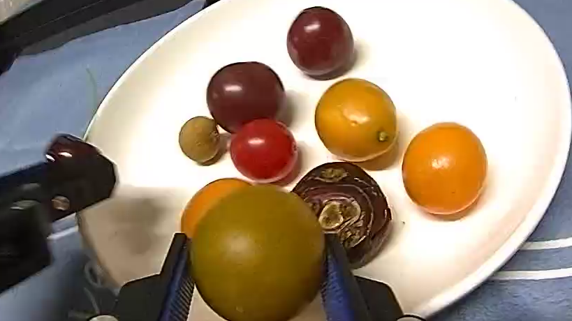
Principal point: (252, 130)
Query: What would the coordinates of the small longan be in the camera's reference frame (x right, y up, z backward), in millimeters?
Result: [-29, -1, -221]
